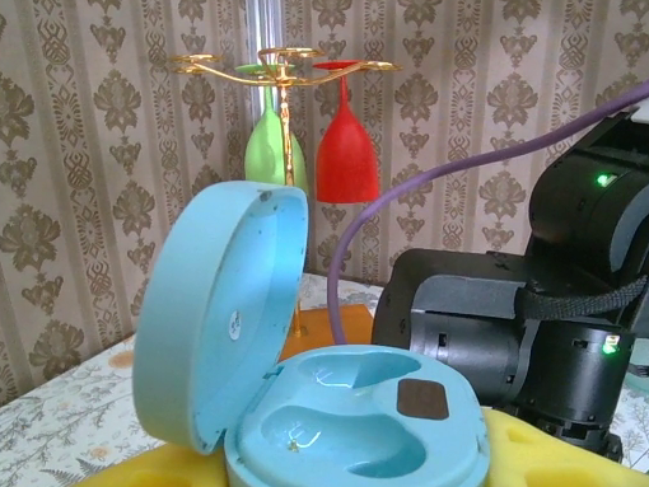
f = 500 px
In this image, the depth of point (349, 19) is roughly 0.766 m.
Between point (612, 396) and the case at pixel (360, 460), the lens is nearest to the case at pixel (360, 460).
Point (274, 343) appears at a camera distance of 0.098 m.
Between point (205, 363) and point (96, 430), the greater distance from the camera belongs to point (96, 430).
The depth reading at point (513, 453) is 0.069 m.
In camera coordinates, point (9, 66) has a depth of 0.511 m.
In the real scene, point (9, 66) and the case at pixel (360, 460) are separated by 0.580 m, point to point.
